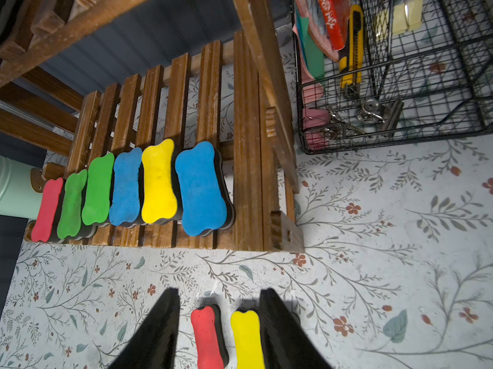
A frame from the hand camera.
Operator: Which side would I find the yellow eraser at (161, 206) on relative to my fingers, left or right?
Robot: Easy: left.
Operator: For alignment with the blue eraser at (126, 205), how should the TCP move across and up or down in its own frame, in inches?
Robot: The gripper should go 3.6 in left and 0.8 in down.
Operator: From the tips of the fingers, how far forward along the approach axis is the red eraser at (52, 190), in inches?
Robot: 6.3 in more.
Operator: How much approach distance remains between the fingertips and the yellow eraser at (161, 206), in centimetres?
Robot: About 8.8 cm, forward only.
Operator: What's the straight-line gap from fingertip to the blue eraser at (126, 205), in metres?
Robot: Distance is 0.140 m.
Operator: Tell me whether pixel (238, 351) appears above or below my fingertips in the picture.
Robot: In the picture, pixel (238, 351) is below the fingertips.
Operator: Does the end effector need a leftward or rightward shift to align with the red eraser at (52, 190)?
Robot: From what I can see, left.
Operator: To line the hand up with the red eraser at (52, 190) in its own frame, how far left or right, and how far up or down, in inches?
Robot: In the tool frame, pointing the fingers straight at the red eraser at (52, 190) calls for a shift of 8.2 in left and 1.4 in down.
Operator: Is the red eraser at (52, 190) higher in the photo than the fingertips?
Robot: Yes.
